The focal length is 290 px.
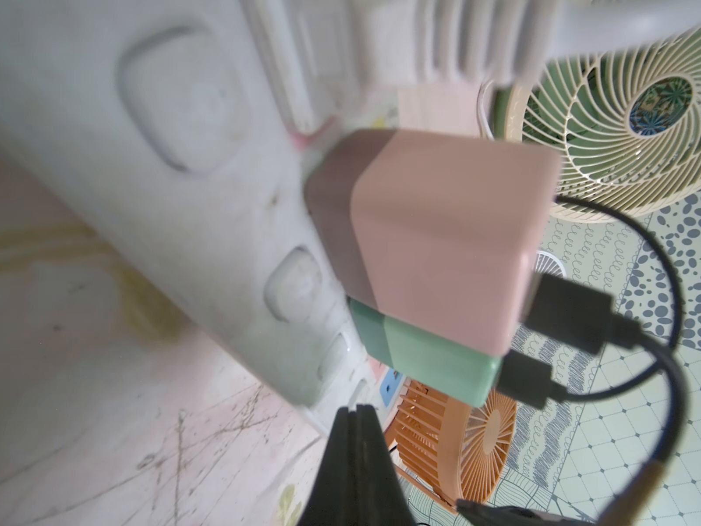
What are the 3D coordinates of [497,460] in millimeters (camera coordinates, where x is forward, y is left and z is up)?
(282, -141, -177)

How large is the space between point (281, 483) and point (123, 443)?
10.3cm

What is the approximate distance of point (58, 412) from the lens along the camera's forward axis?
6.4 centimetres

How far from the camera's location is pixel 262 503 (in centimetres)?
14.6

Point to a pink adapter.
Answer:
[440, 245]

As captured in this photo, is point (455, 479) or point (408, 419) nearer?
point (455, 479)

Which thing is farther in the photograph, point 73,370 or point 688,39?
point 688,39

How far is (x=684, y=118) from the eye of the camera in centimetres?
25.1

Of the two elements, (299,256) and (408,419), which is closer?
(299,256)

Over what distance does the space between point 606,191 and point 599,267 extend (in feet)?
1.291

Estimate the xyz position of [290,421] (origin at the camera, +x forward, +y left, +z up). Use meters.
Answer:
(0.145, 0.029, -0.071)

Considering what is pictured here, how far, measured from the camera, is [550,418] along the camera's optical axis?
2.006 feet

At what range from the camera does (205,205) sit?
4.8cm

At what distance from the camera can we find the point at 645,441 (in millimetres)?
538

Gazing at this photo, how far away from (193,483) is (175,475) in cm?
1.1

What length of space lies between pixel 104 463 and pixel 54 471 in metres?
0.010

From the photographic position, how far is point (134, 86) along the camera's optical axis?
3.9 cm

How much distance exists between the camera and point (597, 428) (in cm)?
57.3
